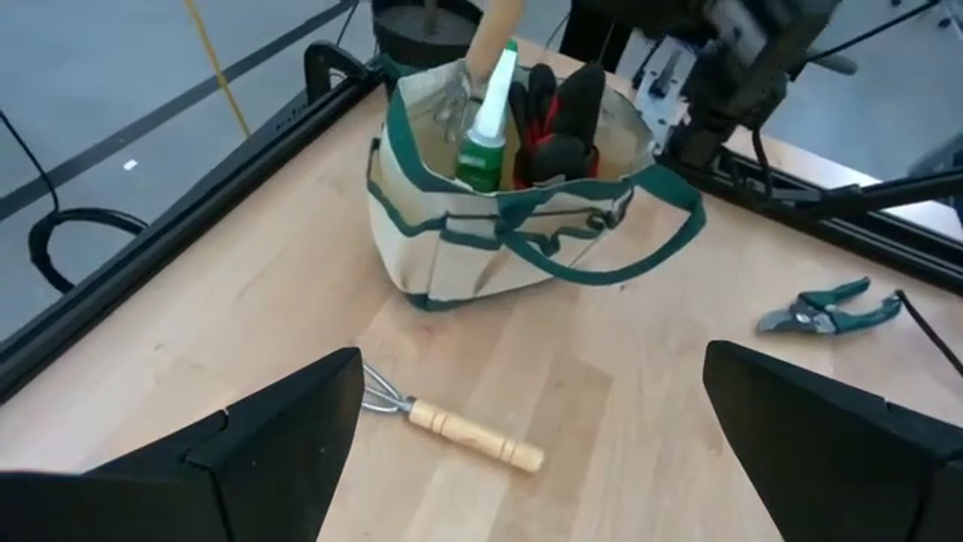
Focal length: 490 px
How much more must the gripper move forward for its fingers to be level with the wooden handle at [462, 431], in millimeters? Tell me briefly.
=> That'd be 172 millimetres.
Looking at the wrist camera feed, what's the up/down separation between the wooden handle at [462, 431] and the gripper's pointing line, in millimeters? Tell me briefly.
=> Go 152 millimetres down.
The wooden handle at [462, 431], left of the hand or right of it? Tell me briefly.
=> For the wooden handle at [462, 431], it's left.
